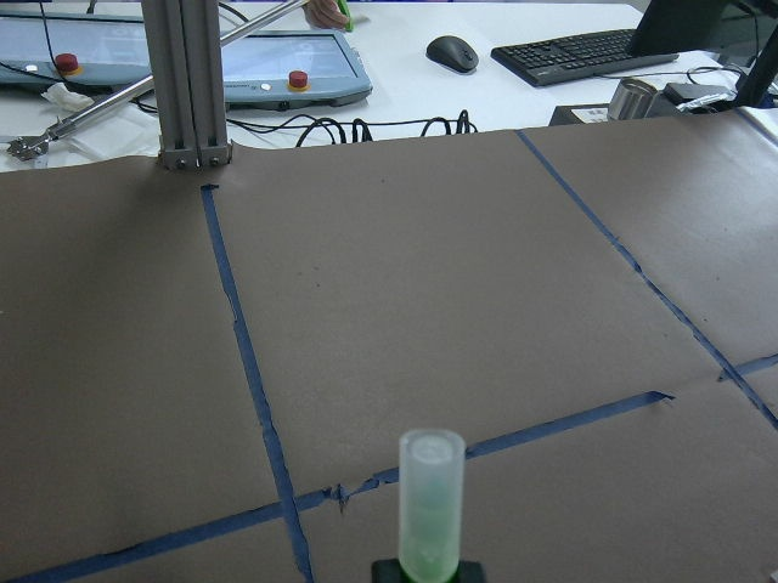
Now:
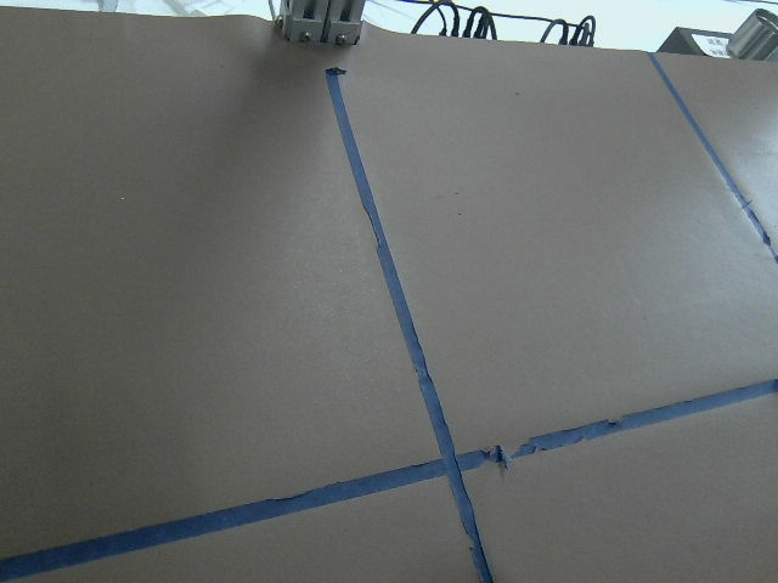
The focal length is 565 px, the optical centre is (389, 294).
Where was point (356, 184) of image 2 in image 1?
[220, 273]
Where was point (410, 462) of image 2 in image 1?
[245, 508]
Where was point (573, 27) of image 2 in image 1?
[453, 122]
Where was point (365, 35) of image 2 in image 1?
[237, 155]
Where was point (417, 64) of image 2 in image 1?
[288, 171]
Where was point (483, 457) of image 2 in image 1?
[322, 496]
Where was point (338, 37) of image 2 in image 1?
[211, 159]
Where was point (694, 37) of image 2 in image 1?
[574, 111]
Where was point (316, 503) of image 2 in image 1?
[145, 555]
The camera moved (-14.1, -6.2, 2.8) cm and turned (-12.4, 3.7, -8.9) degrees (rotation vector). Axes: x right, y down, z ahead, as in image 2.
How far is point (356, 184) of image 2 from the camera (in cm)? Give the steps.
In image 1: (220, 273)
Lens distortion: small
Without the rotation = (220, 273) rotated by (12.4, -3.7, 8.9) degrees = (188, 115)
Disparity in x = 188 - 356 = -168 px
Pixels from centre = 188 - 389 = -201 px
Depth = (focal length · move right - pixels from centre · move ahead) / disparity = (565 · (-14.1) - (-201) · 2.8) / (-168) = (-7966.5 - (-562.8)) / (-168) = -7403.7 / (-168) = 44.1 cm
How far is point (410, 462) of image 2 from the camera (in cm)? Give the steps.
In image 1: (245, 508)
Lens distortion: small
Without the rotation = (245, 508) rotated by (12.4, -3.7, 8.9) degrees = (193, 354)
Disparity in x = 193 - 410 = -217 px
Pixels from centre = 193 - 389 = -196 px
Depth = (focal length · move right - pixels from centre · move ahead) / disparity = (565 · (-14.1) - (-196) · 2.8) / (-217) = (-7966.5 - (-548.8)) / (-217) = -7417.7 / (-217) = 34.2 cm
